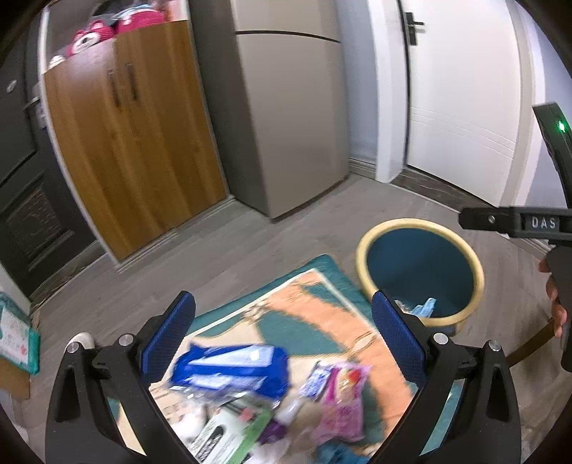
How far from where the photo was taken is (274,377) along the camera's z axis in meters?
0.219

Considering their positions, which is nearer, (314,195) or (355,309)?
(355,309)

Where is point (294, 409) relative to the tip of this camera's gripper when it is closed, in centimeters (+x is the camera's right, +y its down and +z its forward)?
(1.4, 17.7, 7.3)

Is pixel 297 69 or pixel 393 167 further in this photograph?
pixel 393 167

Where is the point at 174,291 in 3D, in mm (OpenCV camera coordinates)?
(-389, 206, 702)

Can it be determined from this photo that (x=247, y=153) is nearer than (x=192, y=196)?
Yes

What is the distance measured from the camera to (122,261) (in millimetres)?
747

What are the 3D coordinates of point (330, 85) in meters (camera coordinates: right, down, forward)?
(0.208, -0.658, 0.796)

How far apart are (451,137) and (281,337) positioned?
4.396 ft

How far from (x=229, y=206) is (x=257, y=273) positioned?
42.8cm

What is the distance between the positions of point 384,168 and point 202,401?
3.981 ft

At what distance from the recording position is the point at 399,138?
1042 mm

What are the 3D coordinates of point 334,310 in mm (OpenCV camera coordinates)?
(81, 121, 328)

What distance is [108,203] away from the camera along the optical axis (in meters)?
0.621

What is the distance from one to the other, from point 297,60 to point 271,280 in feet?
2.648

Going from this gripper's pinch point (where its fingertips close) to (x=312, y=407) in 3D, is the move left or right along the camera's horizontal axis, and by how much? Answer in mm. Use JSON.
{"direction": "right", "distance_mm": 38}

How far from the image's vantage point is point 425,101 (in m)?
0.913

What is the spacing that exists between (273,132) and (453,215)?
2.938ft

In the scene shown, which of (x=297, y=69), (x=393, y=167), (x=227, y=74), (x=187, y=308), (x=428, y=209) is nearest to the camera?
(x=187, y=308)

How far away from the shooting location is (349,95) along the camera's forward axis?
948mm

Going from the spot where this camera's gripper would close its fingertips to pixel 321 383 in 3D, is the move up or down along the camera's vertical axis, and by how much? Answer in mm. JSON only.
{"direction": "down", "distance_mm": 160}

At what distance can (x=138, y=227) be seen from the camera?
74.7 centimetres

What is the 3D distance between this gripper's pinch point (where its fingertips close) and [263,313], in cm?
23.8

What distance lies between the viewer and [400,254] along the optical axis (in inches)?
18.07

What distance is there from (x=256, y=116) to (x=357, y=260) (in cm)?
56.7

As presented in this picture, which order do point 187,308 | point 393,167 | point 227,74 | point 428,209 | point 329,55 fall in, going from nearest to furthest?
1. point 187,308
2. point 227,74
3. point 329,55
4. point 428,209
5. point 393,167

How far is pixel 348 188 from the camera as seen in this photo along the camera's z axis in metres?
1.097
